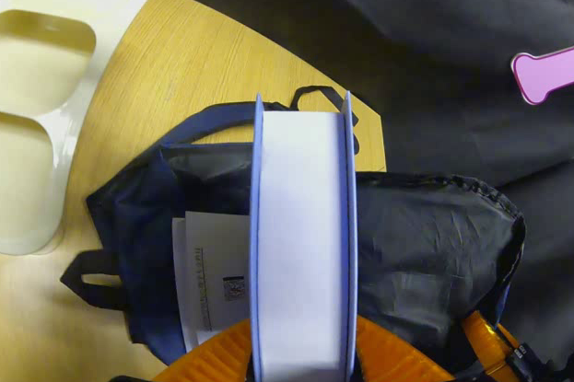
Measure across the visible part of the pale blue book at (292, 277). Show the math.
Real size ≈ 4.3 cm
Edge pixels: (247, 277), (357, 277)
Size in the image = 357 − 247 = 110 px
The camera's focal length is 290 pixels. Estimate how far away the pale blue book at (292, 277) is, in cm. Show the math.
Distance from the camera = focal length × real size ÷ size in the image = 290 × 4.3 ÷ 110 = 11.3 cm
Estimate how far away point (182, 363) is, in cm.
8.9
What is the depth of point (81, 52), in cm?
11.1
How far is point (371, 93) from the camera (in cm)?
59.4
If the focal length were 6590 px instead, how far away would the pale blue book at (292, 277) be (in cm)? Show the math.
Distance from the camera = focal length × real size ÷ size in the image = 6590 × 4.3 ÷ 110 = 257.6 cm
